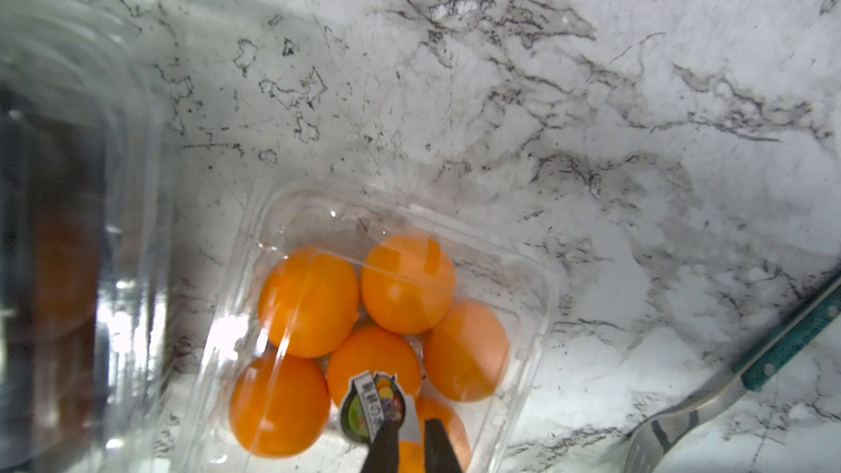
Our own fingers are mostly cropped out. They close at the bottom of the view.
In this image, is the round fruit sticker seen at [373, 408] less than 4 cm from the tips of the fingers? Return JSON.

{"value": true}

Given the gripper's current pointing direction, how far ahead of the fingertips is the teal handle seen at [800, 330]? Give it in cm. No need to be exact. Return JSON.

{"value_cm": 8}

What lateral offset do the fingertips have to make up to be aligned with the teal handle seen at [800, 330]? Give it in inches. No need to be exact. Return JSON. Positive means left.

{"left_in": -8}

